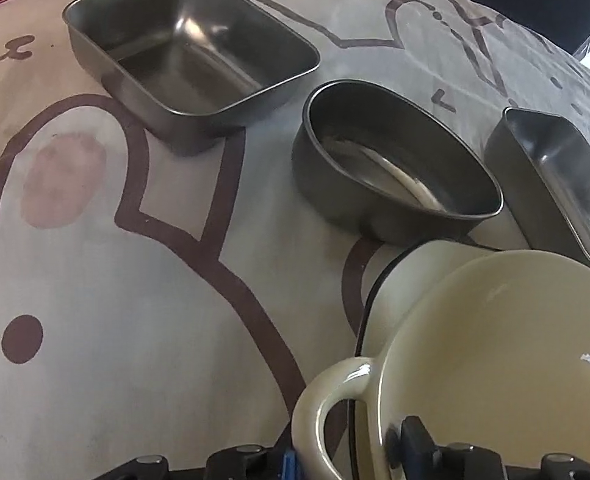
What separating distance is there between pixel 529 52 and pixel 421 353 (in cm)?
51.0

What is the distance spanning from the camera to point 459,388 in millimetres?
172

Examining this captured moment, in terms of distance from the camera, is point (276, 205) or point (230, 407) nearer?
point (230, 407)

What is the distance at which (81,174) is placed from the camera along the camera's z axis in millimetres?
219

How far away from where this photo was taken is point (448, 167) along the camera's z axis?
0.260 m

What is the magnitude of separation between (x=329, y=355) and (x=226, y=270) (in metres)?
0.063

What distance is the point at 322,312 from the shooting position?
0.216 metres

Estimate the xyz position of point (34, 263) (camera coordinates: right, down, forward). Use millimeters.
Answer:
(-122, 6, 188)

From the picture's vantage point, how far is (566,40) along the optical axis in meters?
0.927

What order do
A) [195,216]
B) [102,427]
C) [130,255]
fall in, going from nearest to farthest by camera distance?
[102,427] → [130,255] → [195,216]

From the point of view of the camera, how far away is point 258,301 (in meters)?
0.210

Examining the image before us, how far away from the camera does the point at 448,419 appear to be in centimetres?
16.8

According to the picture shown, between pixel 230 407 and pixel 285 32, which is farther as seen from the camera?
pixel 285 32

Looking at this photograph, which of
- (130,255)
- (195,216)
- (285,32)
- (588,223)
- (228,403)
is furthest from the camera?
(588,223)

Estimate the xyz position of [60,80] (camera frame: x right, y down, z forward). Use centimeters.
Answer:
(-14.9, -10.6, 24.9)

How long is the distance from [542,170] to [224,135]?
0.266 m

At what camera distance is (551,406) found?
17.3 centimetres

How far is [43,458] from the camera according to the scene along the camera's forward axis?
146 mm

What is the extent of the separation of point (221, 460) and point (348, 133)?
0.701ft

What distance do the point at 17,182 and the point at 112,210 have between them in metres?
0.059

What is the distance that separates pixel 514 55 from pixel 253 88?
360 mm

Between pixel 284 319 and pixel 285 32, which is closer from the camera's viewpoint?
pixel 284 319

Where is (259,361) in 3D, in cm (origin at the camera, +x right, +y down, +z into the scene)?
(-1.6, 5.3, 19.5)
